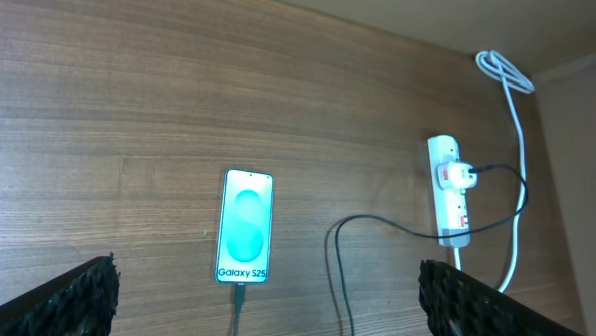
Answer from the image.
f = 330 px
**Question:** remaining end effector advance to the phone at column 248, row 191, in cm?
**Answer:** Approx. 31.2 cm

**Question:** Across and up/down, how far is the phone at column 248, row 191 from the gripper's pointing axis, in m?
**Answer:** 0.036 m to the left, 0.163 m down

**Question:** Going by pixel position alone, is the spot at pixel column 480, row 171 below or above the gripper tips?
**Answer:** Above

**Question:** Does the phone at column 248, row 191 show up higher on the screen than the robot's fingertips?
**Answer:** Yes

